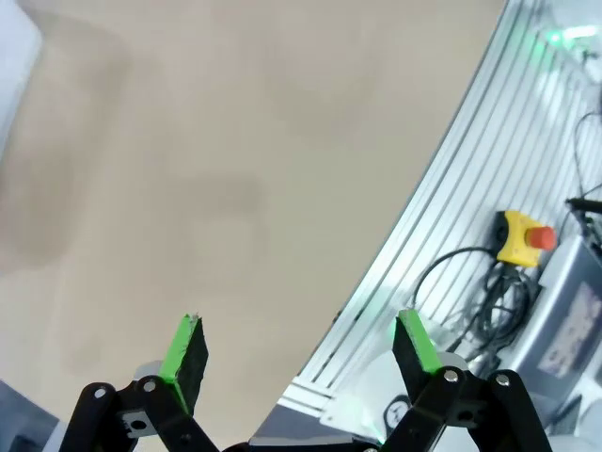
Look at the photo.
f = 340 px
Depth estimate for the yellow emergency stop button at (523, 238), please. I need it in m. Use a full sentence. The distance between the lens and the yellow emergency stop button at (523, 238) is 0.459 metres.
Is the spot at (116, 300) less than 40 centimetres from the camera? Yes.
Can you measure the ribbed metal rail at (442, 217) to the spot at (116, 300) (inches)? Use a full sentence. The actual distance between the ribbed metal rail at (442, 217) and the spot at (116, 300) is close to 17.9 inches.
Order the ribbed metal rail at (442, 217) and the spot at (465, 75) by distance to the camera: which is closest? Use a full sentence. Looking at the ribbed metal rail at (442, 217) and the spot at (465, 75), what sits nearer the lens is the spot at (465, 75).
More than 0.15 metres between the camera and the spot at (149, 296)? Yes.
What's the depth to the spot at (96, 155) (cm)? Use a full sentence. Measured from the camera, the spot at (96, 155) is 26.2 centimetres away.
